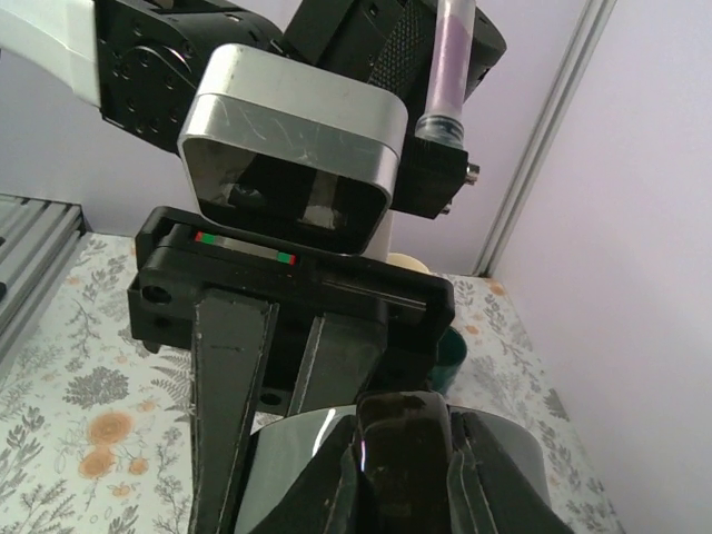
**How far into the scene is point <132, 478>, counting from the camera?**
49.2 cm

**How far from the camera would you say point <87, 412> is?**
54.1 cm

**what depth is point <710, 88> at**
48.6 cm

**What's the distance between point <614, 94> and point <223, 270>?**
68.3 cm

